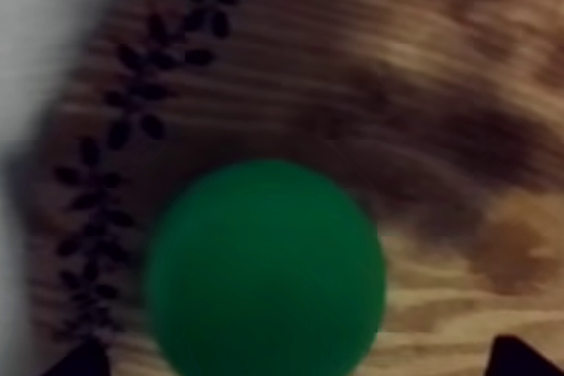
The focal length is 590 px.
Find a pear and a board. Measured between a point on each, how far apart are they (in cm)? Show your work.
Pear: pixel (266, 285), depth ≈ 12.9 cm
Board: pixel (554, 145), depth ≈ 18.1 cm
Gap across the image ≈ 9.8 cm
Depth gap = 18.1 − 12.9 = 5.2 cm
Distance = √(gap across the image² + depth gap²) = √(9.8² + 5.2²) = 11.1 cm
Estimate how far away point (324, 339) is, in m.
0.134
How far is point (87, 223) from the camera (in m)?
0.160
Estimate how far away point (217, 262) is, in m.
0.128
